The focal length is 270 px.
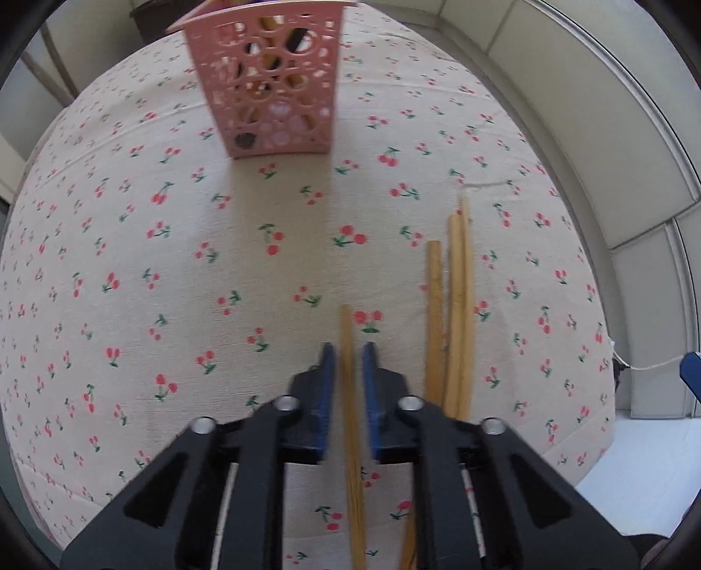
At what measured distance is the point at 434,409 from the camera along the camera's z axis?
75 mm

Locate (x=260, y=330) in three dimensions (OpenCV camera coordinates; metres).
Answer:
(-0.044, 0.021, 0.126)

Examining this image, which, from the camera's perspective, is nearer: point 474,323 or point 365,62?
point 474,323

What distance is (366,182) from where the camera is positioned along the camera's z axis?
0.503 ft

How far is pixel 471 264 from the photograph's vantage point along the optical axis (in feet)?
0.476

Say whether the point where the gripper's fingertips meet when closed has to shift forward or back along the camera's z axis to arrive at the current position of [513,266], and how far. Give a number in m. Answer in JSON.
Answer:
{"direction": "forward", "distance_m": 0.022}

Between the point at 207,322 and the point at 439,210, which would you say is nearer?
the point at 207,322

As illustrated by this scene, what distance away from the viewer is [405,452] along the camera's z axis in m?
0.066

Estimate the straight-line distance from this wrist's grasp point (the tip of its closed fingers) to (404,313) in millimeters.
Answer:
35

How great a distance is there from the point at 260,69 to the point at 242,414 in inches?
6.43

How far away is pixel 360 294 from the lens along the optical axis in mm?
136

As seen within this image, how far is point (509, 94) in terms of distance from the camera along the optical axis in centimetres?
59.3

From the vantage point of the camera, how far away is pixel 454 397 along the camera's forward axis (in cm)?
12.3

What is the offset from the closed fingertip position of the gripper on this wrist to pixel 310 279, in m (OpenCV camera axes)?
(-0.020, -0.038, 0.004)

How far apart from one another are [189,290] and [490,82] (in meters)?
1.052

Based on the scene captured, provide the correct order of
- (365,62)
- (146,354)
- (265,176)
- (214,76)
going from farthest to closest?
1. (365,62)
2. (265,176)
3. (146,354)
4. (214,76)

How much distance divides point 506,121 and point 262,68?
0.752ft

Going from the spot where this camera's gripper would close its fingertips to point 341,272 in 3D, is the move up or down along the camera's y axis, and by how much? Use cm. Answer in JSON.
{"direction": "up", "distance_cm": 4.2}

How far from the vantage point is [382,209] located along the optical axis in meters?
0.150

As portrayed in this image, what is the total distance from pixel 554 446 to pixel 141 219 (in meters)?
0.319

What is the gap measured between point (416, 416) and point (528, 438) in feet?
0.401

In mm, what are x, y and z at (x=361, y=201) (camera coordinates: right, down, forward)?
(6, -48, 149)

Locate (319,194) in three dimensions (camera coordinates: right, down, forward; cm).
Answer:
(-1.8, -5.2, 14.8)

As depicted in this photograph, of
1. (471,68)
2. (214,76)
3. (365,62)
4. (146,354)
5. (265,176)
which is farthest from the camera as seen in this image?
(471,68)

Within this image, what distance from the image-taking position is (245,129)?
0.415 feet

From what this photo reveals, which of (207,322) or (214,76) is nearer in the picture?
(214,76)

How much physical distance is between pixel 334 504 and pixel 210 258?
0.147 m
